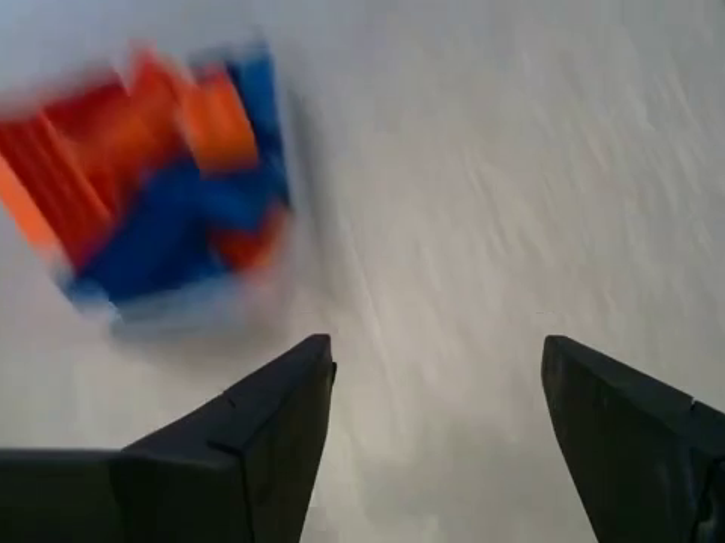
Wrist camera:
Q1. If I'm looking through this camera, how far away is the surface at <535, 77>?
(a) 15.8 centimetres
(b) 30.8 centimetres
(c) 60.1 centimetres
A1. (b) 30.8 centimetres

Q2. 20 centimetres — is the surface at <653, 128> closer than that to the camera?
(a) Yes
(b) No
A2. (b) No

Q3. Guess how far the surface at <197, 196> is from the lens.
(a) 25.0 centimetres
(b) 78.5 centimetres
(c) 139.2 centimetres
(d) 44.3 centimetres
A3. (a) 25.0 centimetres

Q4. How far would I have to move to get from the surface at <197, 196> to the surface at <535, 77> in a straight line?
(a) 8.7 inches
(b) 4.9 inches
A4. (a) 8.7 inches

